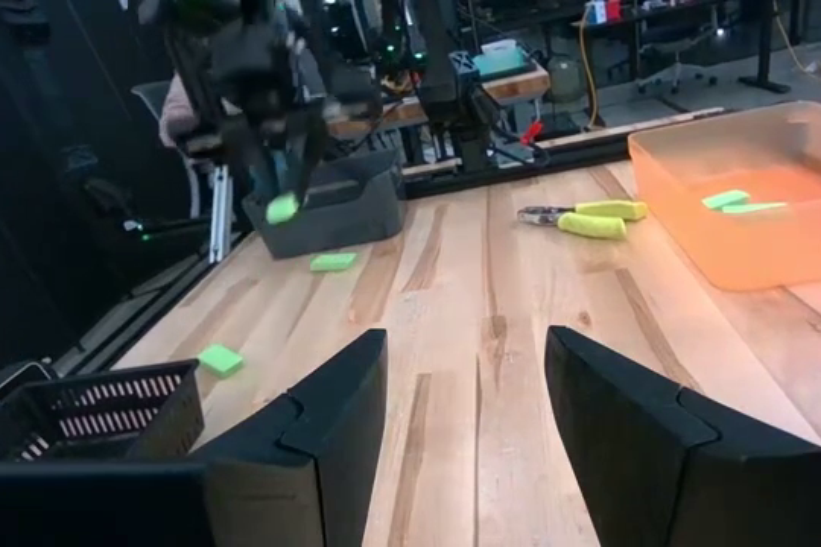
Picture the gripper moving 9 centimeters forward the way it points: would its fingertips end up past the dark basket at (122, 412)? No.
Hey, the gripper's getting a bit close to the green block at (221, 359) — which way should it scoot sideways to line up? Left.
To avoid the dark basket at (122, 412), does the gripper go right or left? Right.
